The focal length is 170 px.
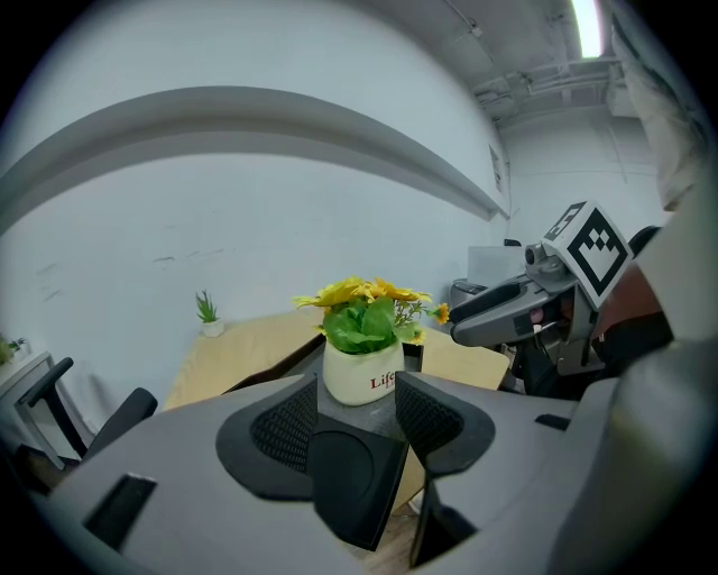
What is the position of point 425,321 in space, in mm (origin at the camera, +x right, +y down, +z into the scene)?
(471, 232, 1145)

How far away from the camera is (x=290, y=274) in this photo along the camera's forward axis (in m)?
0.60

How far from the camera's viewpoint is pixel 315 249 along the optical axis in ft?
2.11

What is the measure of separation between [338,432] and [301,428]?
11.0 centimetres

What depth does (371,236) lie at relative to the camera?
2.556ft

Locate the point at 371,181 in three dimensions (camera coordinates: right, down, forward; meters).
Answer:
(0.060, -0.520, 0.733)

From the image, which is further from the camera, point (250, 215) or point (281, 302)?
point (281, 302)

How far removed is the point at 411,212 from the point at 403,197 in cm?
10.3

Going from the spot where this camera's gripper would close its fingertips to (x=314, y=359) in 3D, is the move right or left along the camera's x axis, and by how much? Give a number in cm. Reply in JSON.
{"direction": "left", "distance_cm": 9.6}

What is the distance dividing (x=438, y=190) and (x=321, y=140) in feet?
2.83

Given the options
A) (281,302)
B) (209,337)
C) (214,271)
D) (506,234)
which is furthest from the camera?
(506,234)

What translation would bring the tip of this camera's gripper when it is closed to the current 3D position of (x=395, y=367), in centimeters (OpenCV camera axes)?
(4.3, 5.7, 11.3)

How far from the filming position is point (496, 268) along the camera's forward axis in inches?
32.99

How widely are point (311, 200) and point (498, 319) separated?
676 mm

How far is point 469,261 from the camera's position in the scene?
100.2cm

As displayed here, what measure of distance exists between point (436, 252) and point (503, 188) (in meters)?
1.84

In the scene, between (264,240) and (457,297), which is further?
(457,297)

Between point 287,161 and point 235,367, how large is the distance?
26.93 inches

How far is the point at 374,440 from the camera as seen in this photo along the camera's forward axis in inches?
5.42

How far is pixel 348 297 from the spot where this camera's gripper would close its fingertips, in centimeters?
11.5

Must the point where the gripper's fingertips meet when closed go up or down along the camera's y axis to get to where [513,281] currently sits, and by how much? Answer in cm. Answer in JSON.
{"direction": "up", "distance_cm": 6.3}

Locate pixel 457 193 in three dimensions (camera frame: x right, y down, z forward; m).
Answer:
(0.821, -0.804, 1.198)

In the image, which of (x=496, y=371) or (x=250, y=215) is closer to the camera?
(x=496, y=371)

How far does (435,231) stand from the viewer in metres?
1.07

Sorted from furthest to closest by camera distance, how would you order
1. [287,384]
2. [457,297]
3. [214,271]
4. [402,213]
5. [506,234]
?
[506,234] → [457,297] → [402,213] → [214,271] → [287,384]

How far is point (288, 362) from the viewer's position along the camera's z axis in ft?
0.91

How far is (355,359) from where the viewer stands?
200 mm
